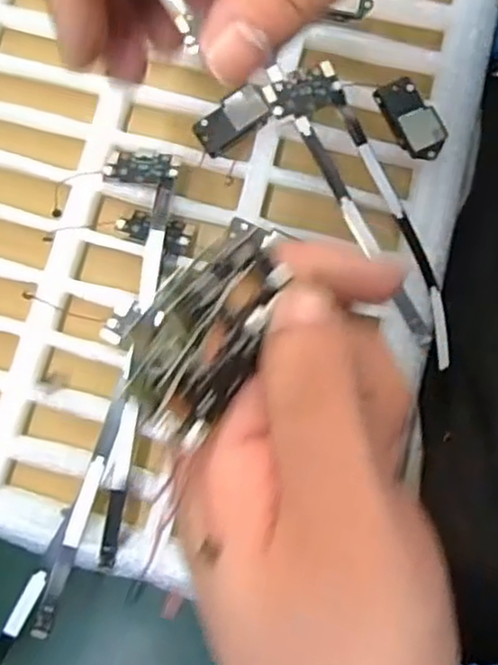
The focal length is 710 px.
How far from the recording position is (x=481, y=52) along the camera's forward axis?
1.053ft

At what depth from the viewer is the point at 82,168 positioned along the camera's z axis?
331 mm

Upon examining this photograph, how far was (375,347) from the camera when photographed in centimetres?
20.0

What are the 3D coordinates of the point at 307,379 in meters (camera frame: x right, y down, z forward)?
(0.013, 0.009, 0.163)

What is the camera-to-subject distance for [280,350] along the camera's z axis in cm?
16.6

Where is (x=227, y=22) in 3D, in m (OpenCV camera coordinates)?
(-0.005, -0.076, 0.164)

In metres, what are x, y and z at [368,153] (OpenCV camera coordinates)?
(0.056, -0.083, 0.320)

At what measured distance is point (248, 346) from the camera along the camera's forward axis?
0.17 meters

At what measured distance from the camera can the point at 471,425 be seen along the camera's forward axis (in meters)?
0.35

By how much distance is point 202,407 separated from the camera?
16.3 centimetres

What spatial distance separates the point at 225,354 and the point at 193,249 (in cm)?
17.7

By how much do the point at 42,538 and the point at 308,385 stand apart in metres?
0.21

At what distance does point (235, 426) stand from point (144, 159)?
192 millimetres

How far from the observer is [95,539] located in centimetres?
32.6

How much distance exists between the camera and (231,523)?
0.557ft
